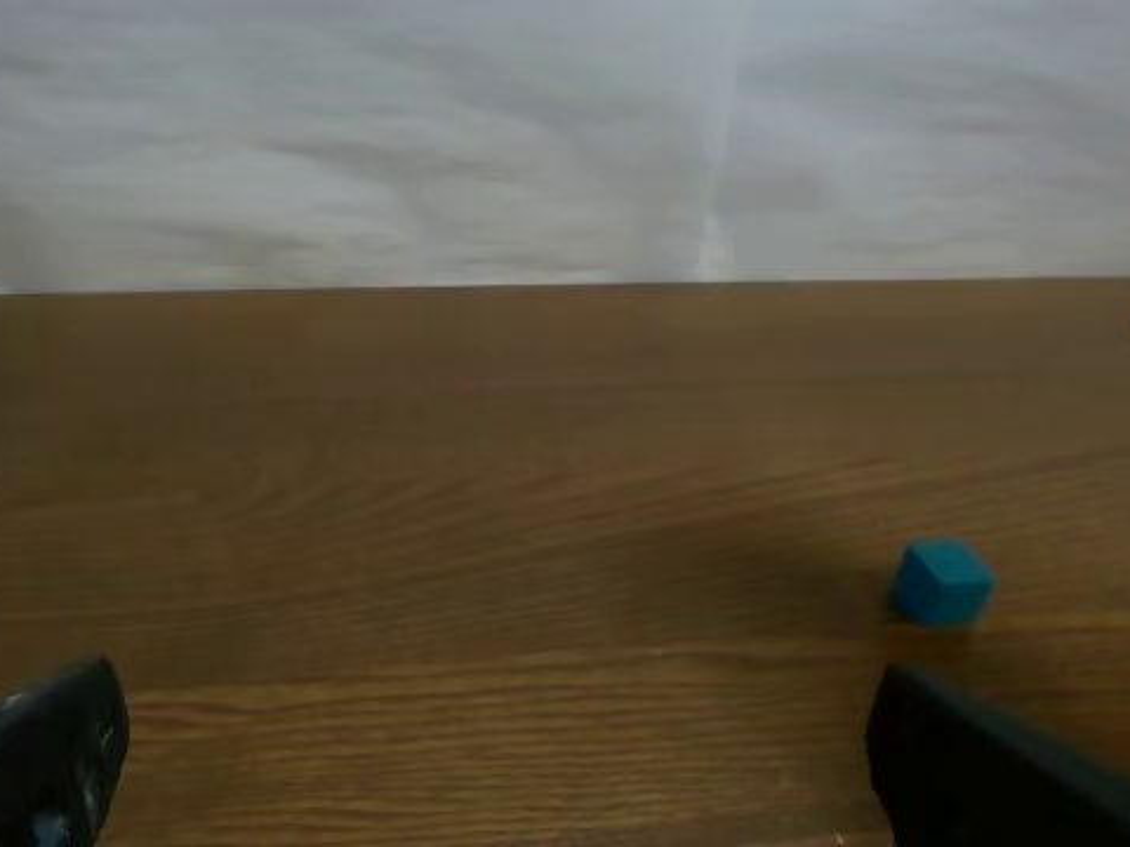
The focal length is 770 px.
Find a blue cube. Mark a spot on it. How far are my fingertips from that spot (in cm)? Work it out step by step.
Where the fingertips would meet: at (496, 707), depth: about 9.6 cm
Blue cube: at (942, 587), depth: about 31.4 cm
Ahead = object depth - fingertip depth = 31.4 - 9.6 = 21.8 cm
Right of the fingertips: about 18.6 cm
Down from the fingertips: about 3.1 cm
Distance = sqrt(ahead^2 + right^2 + down^2) = sqrt(21.8^2 + 18.6^2 + 3.1^2) = 28.8 cm
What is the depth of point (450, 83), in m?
0.55
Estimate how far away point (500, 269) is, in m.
0.63
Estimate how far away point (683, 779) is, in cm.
26.3
